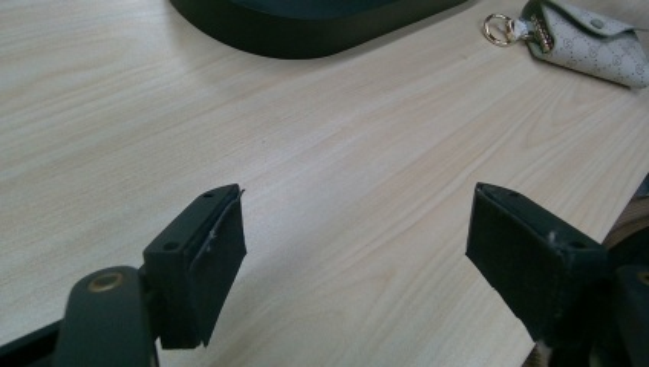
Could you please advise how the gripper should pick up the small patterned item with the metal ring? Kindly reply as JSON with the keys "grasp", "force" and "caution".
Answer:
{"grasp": "close the jaws across the narrower sides of its body", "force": "gentle", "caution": "avoid snagging the metal ring"}
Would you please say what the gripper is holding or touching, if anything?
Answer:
Nothing; the jaws are empty
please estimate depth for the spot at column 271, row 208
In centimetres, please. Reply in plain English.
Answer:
Measured from the camera, the spot at column 271, row 208 is 15.9 centimeters away.
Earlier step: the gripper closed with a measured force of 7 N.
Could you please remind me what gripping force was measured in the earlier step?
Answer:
The measured gripping force was 7 N.
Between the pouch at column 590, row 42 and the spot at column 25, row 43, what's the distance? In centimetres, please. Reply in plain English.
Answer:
Going straight from the pouch at column 590, row 42 to the spot at column 25, row 43 covers 37.7 centimeters.
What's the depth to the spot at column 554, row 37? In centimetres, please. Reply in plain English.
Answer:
Along the camera's viewing axis, the spot at column 554, row 37 is 25.9 centimeters out.
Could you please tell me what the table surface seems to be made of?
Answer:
Light wood or wood-effect laminate
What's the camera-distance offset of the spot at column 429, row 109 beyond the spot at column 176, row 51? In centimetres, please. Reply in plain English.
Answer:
The camera's distance to the spot at column 429, row 109 is greater than its distance to the spot at column 176, row 51 by 3.1 centimeters.
